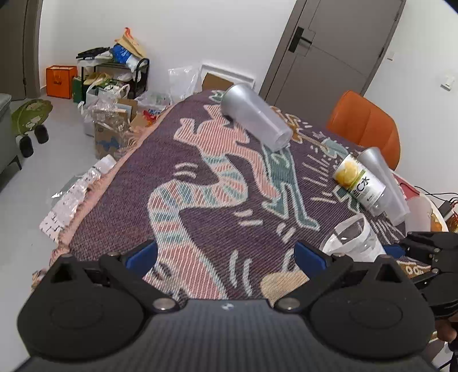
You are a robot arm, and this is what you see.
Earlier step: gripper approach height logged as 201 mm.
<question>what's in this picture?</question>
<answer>A black gripper with blue pads is over a table with a dark patterned cloth and several cups, in a room with a grey door and clutter on the floor.</answer>
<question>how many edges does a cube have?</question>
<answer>12 edges</answer>
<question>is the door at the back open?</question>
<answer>No, it's closed.</answer>
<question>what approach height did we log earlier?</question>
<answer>The logged approach height was 201 mm.</answer>
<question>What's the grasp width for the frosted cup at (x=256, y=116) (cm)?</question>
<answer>6.8 centimetres</answer>
